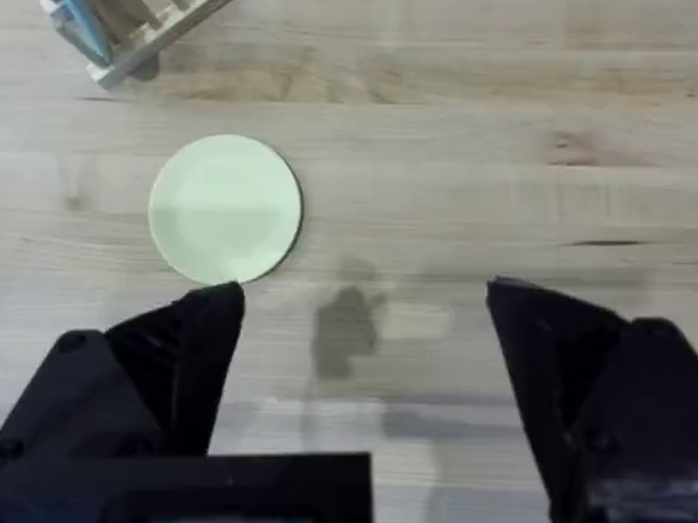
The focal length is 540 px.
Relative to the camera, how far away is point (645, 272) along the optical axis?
1.275 ft

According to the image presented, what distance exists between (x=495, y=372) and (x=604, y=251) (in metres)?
0.12

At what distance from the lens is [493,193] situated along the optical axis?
40.1 centimetres

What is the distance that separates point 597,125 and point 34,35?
45.0 cm

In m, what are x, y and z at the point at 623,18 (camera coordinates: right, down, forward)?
(0.212, -0.188, 0.407)

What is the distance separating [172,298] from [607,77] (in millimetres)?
371

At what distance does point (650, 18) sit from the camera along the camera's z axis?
0.41m

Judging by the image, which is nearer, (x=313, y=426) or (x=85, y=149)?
(x=313, y=426)

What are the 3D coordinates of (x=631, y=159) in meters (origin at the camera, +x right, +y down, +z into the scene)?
(0.212, -0.077, 0.397)

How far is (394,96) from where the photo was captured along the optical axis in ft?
1.35

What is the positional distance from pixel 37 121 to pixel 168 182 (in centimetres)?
12.1

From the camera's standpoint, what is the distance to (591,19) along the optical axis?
1.339 feet

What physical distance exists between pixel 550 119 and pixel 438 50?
10.1cm

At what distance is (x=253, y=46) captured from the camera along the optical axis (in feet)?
1.39

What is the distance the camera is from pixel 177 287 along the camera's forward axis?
0.41 m

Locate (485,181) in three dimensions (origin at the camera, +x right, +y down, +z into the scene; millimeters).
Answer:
(103, -61, 402)

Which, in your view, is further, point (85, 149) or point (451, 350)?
point (85, 149)

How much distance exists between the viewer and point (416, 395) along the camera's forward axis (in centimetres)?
39.1

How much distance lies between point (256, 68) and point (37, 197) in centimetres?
19.8

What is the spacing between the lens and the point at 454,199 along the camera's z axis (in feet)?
1.32
